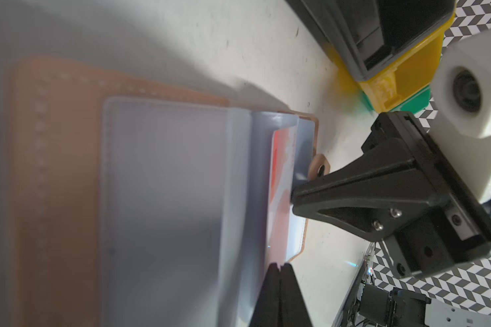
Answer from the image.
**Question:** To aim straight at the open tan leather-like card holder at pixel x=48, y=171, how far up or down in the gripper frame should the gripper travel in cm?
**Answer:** up 6.1 cm

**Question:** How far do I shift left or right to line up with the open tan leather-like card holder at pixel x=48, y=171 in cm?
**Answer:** left 4.8 cm

